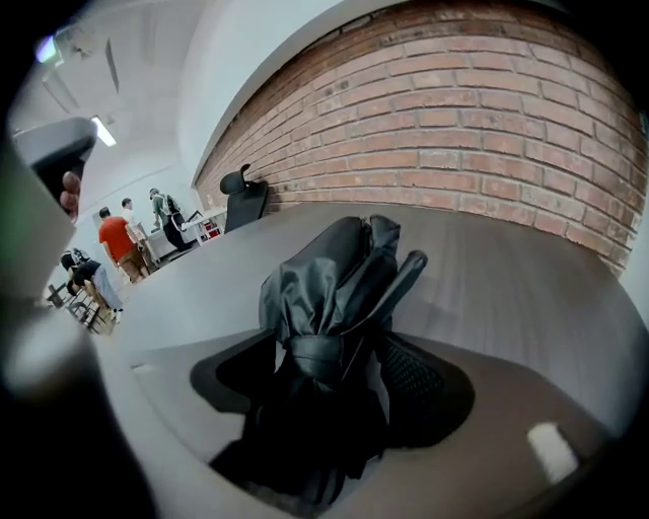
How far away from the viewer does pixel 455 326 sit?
116 mm

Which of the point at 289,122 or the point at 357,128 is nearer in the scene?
the point at 357,128

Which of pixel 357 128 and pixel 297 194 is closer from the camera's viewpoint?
pixel 357 128

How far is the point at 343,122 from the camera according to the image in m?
0.432

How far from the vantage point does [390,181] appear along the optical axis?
0.450 metres

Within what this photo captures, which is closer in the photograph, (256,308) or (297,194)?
(256,308)

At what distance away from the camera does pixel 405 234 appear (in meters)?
0.290

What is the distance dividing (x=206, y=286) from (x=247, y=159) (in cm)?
106.9

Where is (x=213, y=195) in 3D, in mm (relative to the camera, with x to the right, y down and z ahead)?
(-1772, -992, 1961)

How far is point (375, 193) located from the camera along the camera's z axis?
50.4 centimetres

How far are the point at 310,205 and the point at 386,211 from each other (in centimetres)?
36.5

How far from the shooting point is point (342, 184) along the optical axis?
22.61 inches

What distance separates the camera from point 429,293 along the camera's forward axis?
15.9 cm

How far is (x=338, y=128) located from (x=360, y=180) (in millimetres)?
216

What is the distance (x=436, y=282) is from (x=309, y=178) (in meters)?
0.673

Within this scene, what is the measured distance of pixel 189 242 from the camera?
2.197 meters

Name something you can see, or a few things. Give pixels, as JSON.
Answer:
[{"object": "umbrella", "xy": [326, 303]}]

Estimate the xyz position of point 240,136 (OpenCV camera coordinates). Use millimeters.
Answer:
(-619, -879, 836)
